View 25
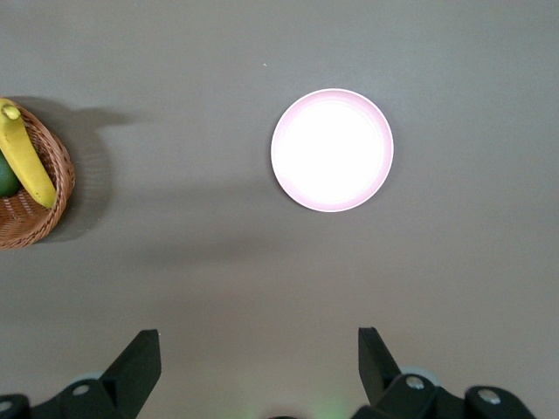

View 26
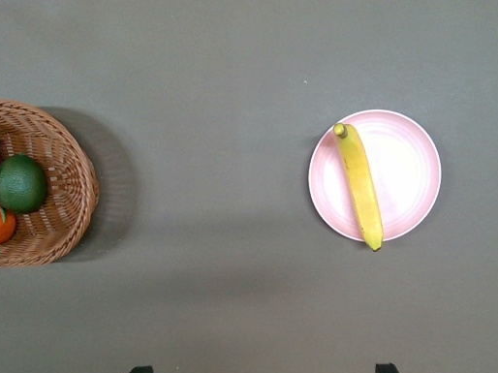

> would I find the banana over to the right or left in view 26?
Right.
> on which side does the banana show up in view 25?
Left.
